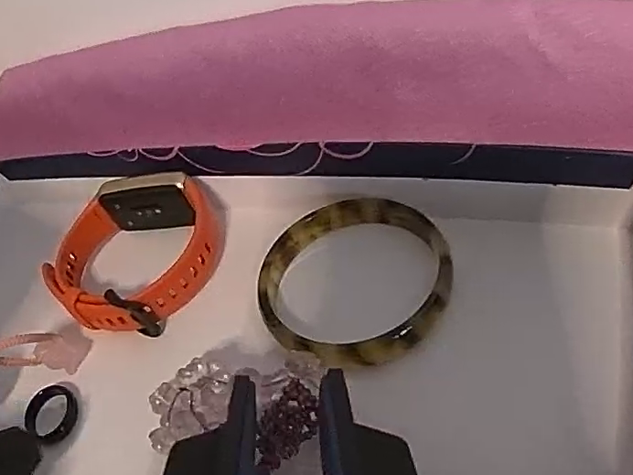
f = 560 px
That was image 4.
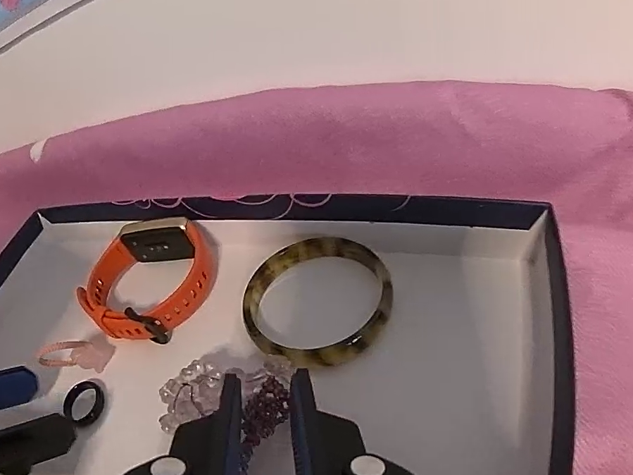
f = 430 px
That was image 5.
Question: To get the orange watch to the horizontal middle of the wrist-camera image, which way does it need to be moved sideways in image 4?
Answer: Right

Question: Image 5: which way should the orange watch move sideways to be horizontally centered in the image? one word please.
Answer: Right

